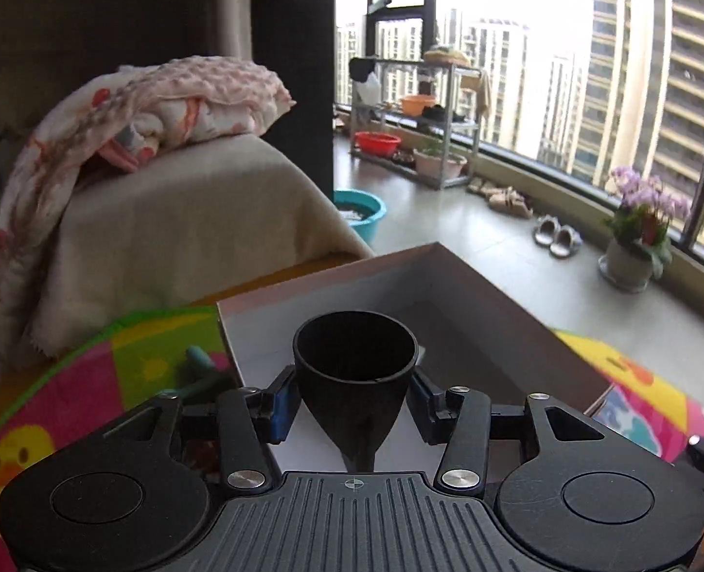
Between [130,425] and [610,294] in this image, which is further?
[610,294]

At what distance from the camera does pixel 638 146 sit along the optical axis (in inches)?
57.28

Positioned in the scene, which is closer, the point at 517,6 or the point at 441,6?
the point at 517,6

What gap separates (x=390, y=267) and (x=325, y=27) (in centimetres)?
79.2

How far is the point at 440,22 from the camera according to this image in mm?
2013

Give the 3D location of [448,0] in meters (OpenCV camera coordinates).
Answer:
(0.668, -1.991, 1.892)

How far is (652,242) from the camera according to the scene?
1.151 m

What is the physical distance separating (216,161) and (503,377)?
33.0 centimetres

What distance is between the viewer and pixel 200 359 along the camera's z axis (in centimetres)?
26.8

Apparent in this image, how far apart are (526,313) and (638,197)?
4.699ft

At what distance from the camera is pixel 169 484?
0.054 m

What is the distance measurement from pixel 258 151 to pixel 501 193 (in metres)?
1.838

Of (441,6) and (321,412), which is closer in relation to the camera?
(321,412)

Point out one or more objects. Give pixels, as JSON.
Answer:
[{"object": "black funnel-shaped cup", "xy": [355, 378]}]

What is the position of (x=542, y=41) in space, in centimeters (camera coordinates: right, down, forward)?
(115.9, -148.9, 162.0)

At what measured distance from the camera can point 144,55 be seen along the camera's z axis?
679 millimetres

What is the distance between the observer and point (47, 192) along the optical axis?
0.245 m

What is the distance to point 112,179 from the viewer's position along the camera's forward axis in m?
0.292
